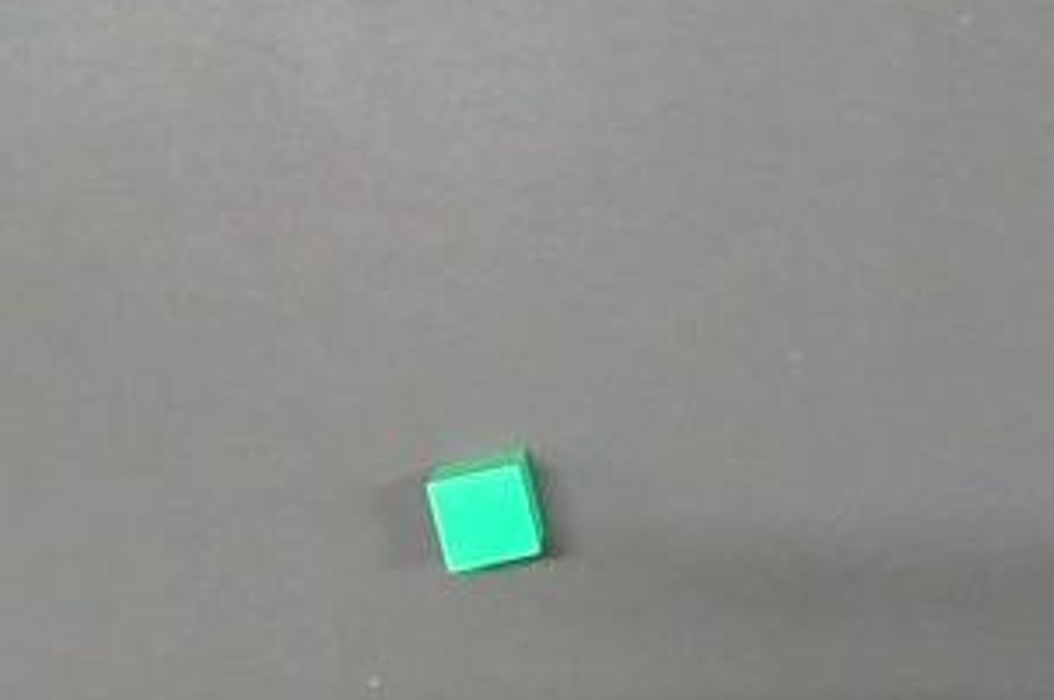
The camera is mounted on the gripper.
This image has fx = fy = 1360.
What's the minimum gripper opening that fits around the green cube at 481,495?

About 38 mm.

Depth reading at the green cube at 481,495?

About 505 mm.

